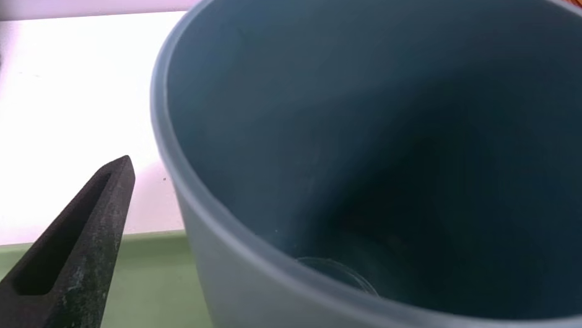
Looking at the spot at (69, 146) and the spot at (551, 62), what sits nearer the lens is the spot at (551, 62).
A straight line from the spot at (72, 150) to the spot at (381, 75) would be 15.2 centimetres long.
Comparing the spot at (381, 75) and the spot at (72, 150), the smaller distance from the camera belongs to the spot at (381, 75).
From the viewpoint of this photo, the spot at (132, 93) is 20.5 centimetres away.
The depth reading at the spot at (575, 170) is 7.4 centimetres.
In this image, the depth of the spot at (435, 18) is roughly 8.1 centimetres.
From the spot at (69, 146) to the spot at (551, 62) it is 18.5 centimetres.
